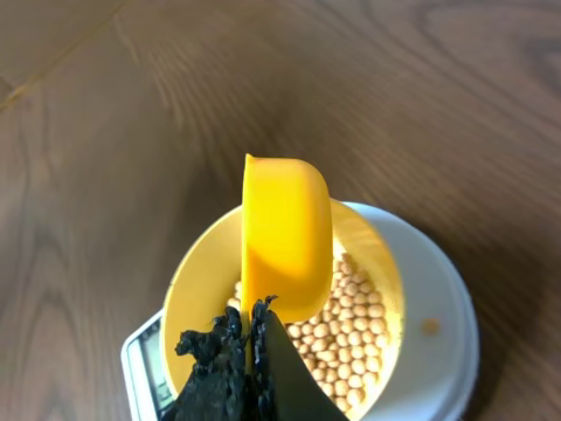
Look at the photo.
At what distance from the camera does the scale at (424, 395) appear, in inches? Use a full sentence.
The depth of the scale at (424, 395) is 6.5 in.
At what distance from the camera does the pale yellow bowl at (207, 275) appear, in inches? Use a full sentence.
The depth of the pale yellow bowl at (207, 275) is 8.5 in.
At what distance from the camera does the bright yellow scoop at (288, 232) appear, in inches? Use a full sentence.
The depth of the bright yellow scoop at (288, 232) is 5.0 in.
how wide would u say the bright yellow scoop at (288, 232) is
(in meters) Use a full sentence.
Width-wise, the bright yellow scoop at (288, 232) comes in at 0.031 m.
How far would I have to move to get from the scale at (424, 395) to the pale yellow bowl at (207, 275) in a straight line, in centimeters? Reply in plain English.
Straight-line distance, the scale at (424, 395) to the pale yellow bowl at (207, 275): 12.0 cm.
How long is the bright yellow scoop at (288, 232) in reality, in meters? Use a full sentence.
At its longest, the bright yellow scoop at (288, 232) measures roughly 0.060 m.
